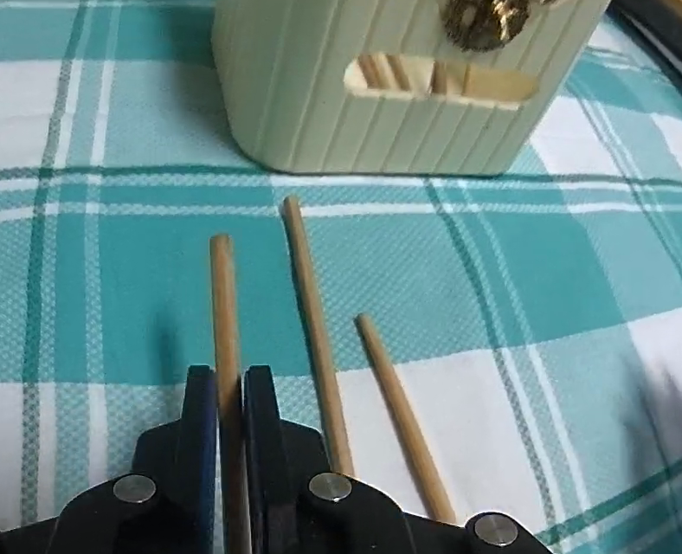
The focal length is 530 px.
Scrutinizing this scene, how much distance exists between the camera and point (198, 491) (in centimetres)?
7.3

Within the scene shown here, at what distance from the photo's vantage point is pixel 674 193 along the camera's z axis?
33.7cm

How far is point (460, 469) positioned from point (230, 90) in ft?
0.598

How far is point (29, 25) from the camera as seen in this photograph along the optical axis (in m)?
0.241

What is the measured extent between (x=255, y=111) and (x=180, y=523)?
0.580ft

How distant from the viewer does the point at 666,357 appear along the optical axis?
0.241 m

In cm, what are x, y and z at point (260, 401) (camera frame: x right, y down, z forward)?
(-1.5, 2.4, 10.1)

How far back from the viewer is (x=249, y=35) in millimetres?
195

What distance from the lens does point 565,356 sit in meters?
0.220

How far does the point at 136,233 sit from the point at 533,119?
0.189m

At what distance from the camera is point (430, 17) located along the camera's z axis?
175 millimetres

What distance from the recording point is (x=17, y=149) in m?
0.193

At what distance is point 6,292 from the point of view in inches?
6.25

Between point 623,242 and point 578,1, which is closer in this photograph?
point 578,1

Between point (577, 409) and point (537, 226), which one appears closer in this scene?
point (577, 409)

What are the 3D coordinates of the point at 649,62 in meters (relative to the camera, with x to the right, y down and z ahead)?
(0.360, -0.224, 0.494)

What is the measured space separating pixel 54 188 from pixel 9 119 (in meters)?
0.052

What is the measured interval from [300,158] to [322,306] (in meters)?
0.067

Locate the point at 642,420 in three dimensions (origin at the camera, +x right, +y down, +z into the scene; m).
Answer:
(0.143, 0.066, 0.214)

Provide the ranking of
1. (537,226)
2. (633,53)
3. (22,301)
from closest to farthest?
(22,301)
(537,226)
(633,53)

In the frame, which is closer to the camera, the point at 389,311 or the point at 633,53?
the point at 389,311

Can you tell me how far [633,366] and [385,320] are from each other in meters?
0.134

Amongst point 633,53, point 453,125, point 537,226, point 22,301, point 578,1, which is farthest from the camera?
point 633,53
